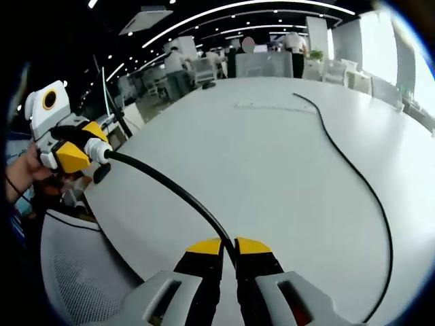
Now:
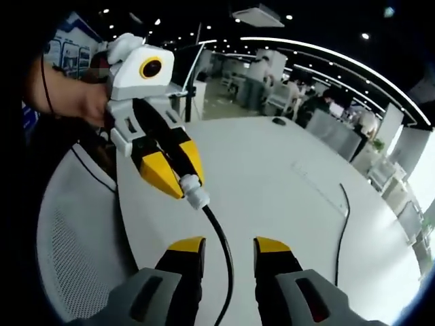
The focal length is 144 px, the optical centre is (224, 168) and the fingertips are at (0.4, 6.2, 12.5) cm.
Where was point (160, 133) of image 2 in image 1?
[70, 134]
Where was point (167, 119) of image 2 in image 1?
[74, 123]
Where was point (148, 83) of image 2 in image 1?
[54, 111]
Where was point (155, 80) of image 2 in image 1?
[57, 105]
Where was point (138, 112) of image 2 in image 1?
[54, 134]
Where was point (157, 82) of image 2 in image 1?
[59, 106]
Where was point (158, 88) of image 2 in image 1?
[63, 110]
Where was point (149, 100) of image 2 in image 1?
[61, 123]
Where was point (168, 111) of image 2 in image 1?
[75, 119]
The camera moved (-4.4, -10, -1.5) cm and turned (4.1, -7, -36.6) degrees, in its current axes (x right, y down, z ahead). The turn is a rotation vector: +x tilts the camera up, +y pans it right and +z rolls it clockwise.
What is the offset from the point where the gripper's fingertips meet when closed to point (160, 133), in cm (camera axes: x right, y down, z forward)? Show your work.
Match in image 1: (70, 134)
Lens distortion: too large to triangulate
Depth ≈ 15.3 cm
Right of the camera ≈ -7.4 cm
Down from the camera ≈ -4.1 cm
From the fingertips = (right, down, depth) − fingertips = (-7.4, -4.1, 15.3) − (0.4, 6.2, 12.5) = (-7.8, -10.3, 2.8) cm
Would closing now pinch that exact spot? no
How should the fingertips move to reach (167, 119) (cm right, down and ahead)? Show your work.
Match in image 1: (74, 123)
Lens distortion: too large to triangulate
Depth ≈ 15.3 cm
Right of the camera ≈ -6.6 cm
Down from the camera ≈ -5.8 cm
From the fingertips = (right, down, depth) − fingertips = (-6.6, -5.8, 15.3) − (0.4, 6.2, 12.5) = (-7.0, -12.0, 2.8) cm
Would closing now pinch that exact spot? no
